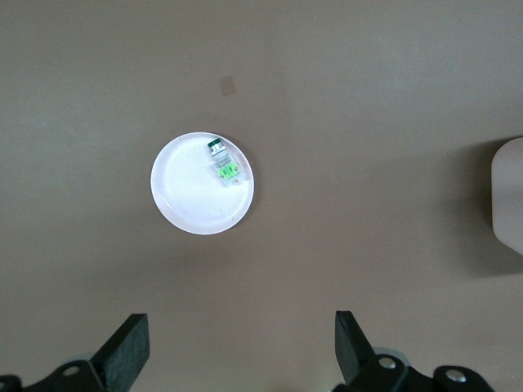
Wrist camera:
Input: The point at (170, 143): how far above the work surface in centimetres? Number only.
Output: 1.5
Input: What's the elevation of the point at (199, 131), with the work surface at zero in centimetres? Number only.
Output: 0.0
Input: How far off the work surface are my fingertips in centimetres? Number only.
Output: 42.3
